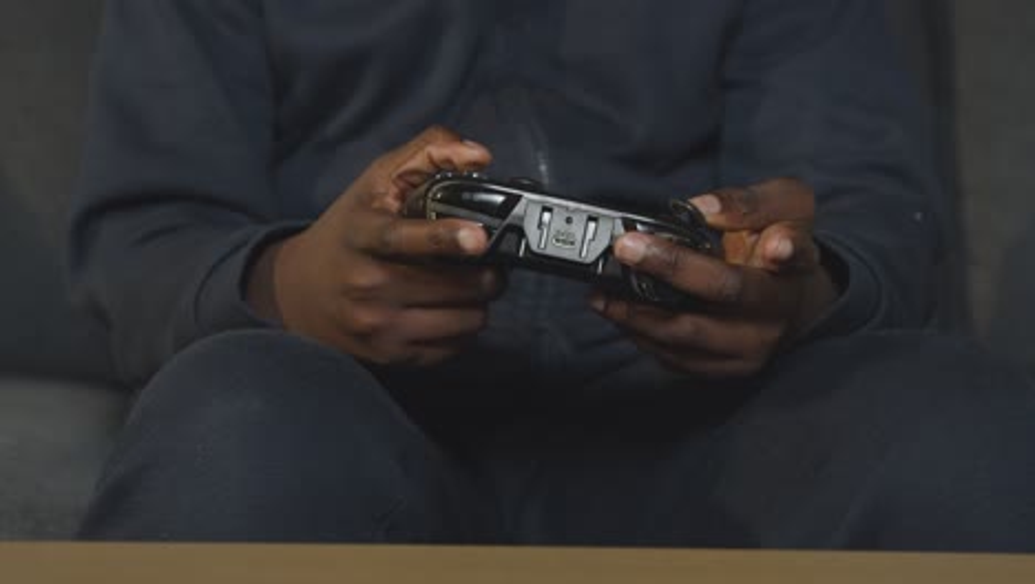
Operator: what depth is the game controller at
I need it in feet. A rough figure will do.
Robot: The game controller sits about 4 feet away.
